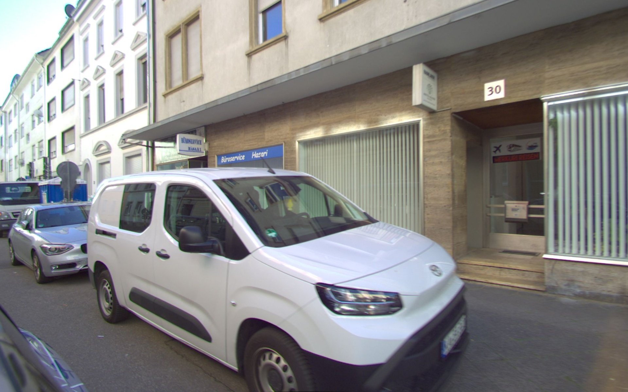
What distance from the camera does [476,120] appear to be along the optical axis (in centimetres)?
594

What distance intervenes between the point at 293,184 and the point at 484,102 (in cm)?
348

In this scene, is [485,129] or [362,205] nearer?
[362,205]

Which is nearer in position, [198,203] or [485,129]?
[198,203]

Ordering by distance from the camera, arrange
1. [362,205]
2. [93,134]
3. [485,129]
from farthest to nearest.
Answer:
[93,134] → [485,129] → [362,205]

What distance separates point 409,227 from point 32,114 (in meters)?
37.8

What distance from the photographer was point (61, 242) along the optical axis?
5.78 meters

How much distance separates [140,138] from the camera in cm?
1192

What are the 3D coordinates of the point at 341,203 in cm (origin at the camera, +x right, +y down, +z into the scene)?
(33, 9, 334)

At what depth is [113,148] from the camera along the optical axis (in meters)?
15.6

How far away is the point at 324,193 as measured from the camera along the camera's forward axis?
329 centimetres

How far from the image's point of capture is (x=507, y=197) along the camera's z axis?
752 cm

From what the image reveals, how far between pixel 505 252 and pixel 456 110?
2968 millimetres

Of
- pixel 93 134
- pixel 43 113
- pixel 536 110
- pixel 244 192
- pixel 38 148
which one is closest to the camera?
pixel 244 192

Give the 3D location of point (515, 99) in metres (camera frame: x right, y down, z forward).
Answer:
(2.91, -1.31, 4.60)

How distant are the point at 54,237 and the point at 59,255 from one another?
40cm

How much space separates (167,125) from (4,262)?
5.23m

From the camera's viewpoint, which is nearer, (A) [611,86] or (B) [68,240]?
(A) [611,86]

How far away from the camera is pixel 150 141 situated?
41.8 ft

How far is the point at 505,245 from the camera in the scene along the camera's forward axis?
246 inches

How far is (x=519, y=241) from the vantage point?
611 cm

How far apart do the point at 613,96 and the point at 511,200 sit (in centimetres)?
239

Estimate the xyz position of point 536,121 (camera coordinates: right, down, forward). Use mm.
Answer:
(4118, -1306, 5920)
